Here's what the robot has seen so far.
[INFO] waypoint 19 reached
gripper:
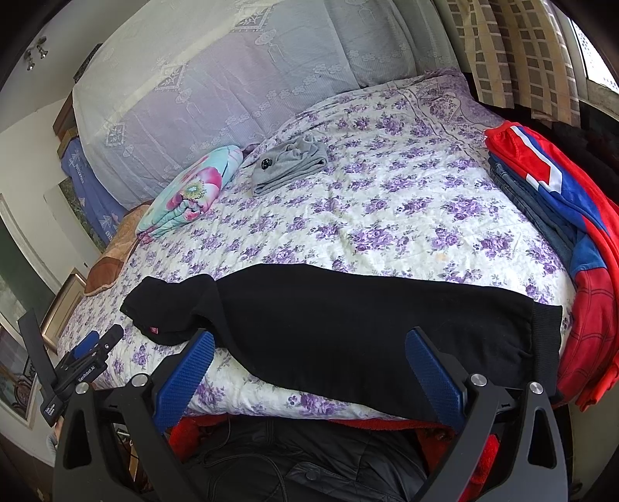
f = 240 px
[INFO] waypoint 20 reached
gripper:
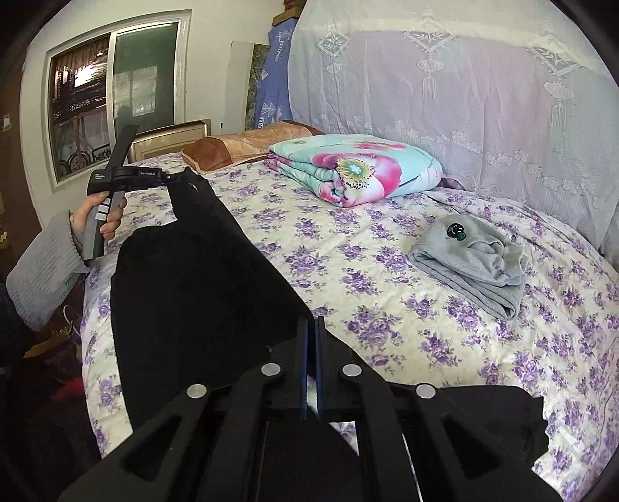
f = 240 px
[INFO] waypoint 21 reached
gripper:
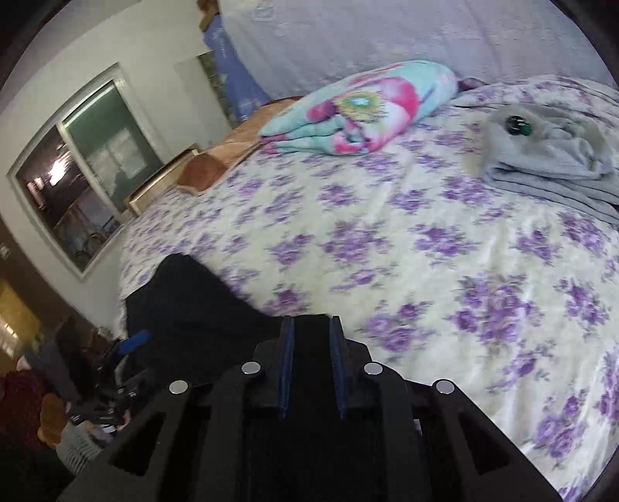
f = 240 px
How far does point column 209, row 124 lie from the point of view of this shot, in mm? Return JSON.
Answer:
{"estimate_mm": 1426}
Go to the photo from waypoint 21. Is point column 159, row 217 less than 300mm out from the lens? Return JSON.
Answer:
{"estimate": false}
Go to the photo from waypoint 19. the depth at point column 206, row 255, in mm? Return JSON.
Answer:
{"estimate_mm": 541}
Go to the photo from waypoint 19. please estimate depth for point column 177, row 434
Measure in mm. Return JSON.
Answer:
{"estimate_mm": 310}
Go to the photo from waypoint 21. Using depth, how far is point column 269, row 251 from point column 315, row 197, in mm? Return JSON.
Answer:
{"estimate_mm": 103}
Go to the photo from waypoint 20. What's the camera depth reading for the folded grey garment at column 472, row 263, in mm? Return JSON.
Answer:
{"estimate_mm": 357}
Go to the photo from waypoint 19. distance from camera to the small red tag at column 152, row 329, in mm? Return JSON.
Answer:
{"estimate_mm": 358}
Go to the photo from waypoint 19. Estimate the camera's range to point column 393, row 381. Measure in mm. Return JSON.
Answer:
{"estimate_mm": 187}
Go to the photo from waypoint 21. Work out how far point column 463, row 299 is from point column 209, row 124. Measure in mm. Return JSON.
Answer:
{"estimate_mm": 1865}
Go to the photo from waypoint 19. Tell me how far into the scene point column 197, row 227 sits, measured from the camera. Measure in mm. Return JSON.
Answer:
{"estimate_mm": 666}
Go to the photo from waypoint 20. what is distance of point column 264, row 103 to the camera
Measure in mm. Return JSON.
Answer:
{"estimate_mm": 1372}
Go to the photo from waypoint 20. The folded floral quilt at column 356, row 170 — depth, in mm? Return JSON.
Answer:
{"estimate_mm": 514}
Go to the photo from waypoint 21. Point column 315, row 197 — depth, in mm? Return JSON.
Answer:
{"estimate_mm": 322}
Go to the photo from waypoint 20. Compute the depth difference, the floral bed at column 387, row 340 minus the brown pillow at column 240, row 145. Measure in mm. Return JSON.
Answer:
{"estimate_mm": -497}
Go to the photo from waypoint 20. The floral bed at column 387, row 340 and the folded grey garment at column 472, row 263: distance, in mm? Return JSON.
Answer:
{"estimate_mm": 229}
